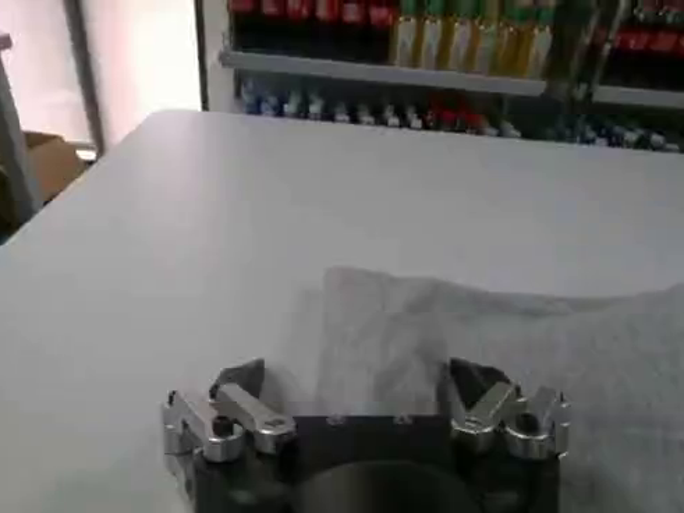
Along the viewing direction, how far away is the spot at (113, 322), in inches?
9.8 in

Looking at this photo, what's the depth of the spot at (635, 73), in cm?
132.2 cm

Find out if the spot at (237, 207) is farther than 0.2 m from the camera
yes

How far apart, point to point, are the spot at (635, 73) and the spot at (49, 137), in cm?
211.0 cm

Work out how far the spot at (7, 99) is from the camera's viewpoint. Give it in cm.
90.2 cm

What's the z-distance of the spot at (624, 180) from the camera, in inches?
19.9 in

